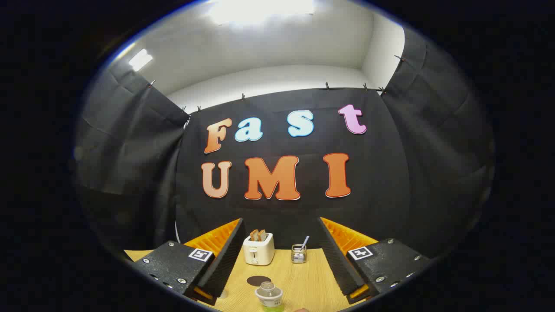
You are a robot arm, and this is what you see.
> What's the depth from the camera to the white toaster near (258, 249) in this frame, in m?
0.491
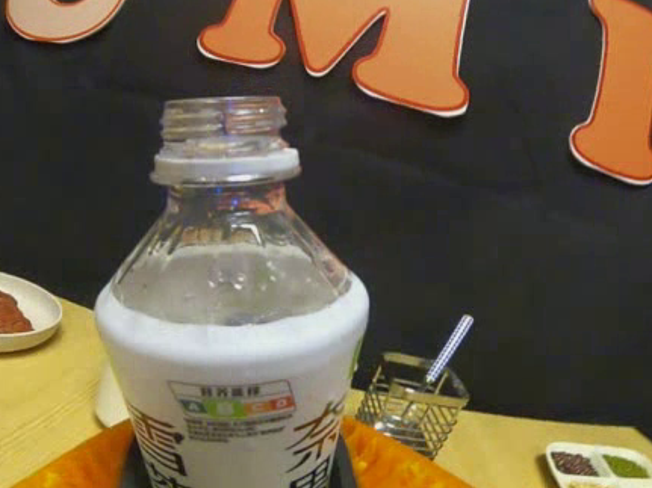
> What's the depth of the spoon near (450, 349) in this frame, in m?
0.432
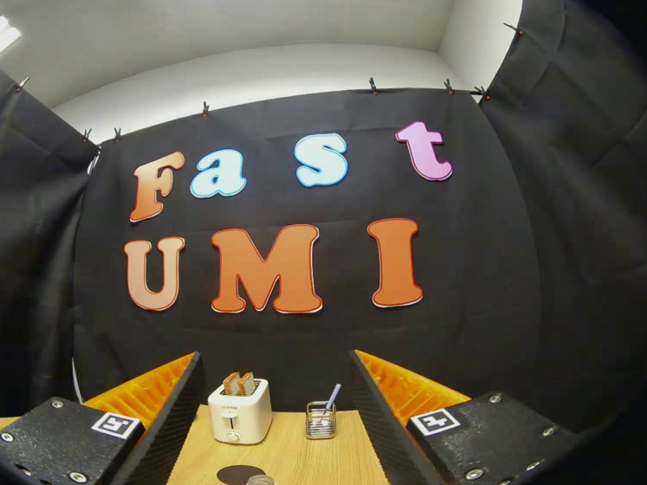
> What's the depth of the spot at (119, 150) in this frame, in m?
1.142
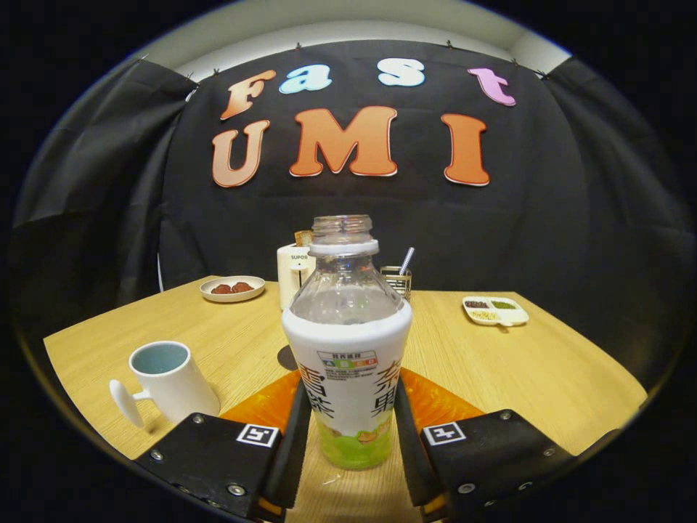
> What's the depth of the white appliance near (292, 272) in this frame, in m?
0.462
